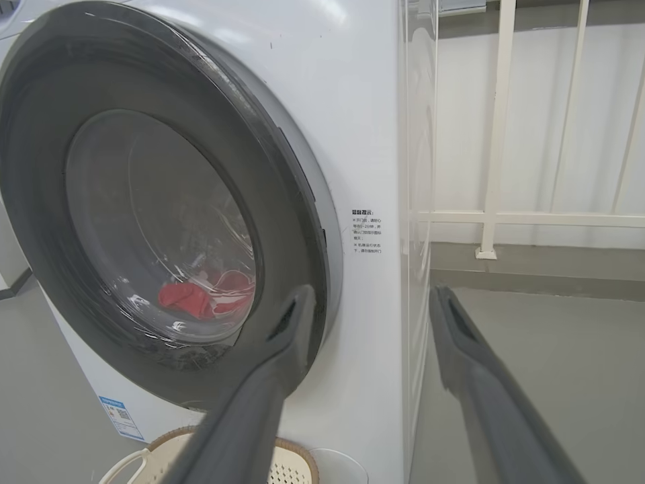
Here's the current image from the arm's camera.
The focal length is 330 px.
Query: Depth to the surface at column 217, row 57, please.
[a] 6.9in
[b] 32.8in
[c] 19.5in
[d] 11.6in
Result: d
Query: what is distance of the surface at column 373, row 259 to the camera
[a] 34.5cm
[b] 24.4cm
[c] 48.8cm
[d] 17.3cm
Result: a
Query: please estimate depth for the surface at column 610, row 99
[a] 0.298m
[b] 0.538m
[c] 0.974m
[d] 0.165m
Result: c
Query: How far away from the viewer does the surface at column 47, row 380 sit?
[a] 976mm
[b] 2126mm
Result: a
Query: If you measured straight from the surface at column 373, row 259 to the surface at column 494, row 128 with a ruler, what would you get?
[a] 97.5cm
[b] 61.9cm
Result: a
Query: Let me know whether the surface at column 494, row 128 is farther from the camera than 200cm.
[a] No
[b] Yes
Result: a
